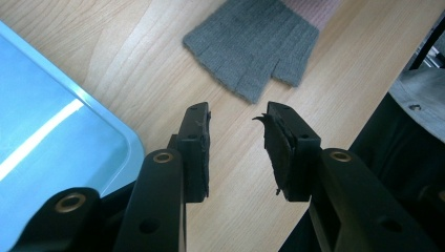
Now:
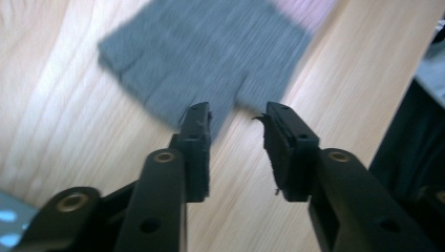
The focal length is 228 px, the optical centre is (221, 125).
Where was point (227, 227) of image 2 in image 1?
[242, 163]
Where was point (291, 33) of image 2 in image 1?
[307, 33]
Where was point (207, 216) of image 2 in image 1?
[229, 152]
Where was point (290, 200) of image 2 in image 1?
on the gripper
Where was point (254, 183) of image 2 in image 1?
hidden
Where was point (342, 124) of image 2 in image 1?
[336, 106]
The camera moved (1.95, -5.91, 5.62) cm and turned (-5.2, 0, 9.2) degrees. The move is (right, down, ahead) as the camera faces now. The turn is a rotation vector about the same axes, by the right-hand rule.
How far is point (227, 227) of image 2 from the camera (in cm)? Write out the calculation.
In image 1: (242, 163)
Lens distortion: small
Without the rotation = (242, 163) rotated by (5.2, 0, -9.2) degrees = (246, 138)
Disparity in y = 138 - 227 = -89 px
Pixels from centre = 138 - 125 = 13 px
Depth = (focal length · move down - pixels from centre · move ahead) / disparity = (228 · (-5.91) - 13 · 5.62) / (-89) = (-1347.48 - 73.06) / (-89) = -1420.54 / (-89) = 16.0 cm
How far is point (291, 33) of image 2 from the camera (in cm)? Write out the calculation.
In image 1: (307, 33)
Lens distortion: small
Without the rotation = (307, 33) rotated by (5.2, 0, -9.2) degrees = (293, -5)
Disparity in y = -5 - 33 = -38 px
Pixels from centre = -5 - 125 = -130 px
Depth = (focal length · move down - pixels from centre · move ahead) / disparity = (228 · (-5.91) - (-130) · 5.62) / (-38) = (-1347.48 - (-730.6)) / (-38) = -616.88 / (-38) = 16.2 cm
